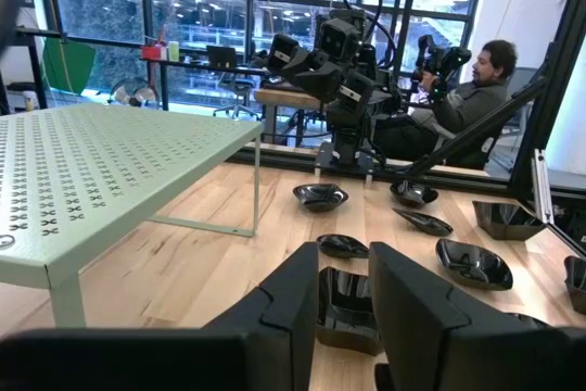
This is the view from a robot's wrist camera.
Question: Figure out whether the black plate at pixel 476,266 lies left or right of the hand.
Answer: right

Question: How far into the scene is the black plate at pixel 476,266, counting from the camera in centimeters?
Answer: ~41.4 cm

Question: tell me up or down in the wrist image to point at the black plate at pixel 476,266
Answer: down

